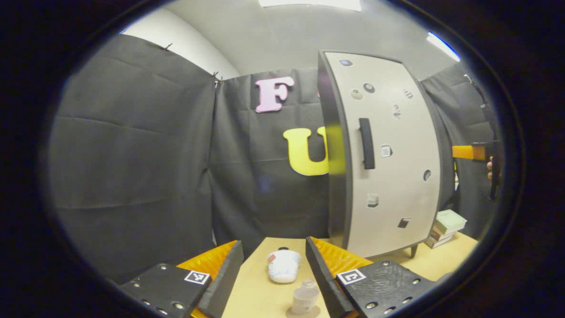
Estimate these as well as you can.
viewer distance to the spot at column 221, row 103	104.1 cm
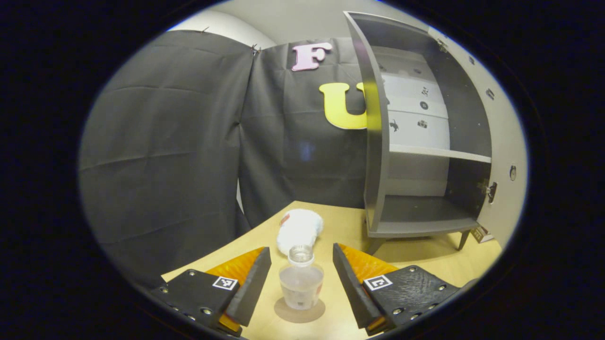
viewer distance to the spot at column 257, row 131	85.5 cm
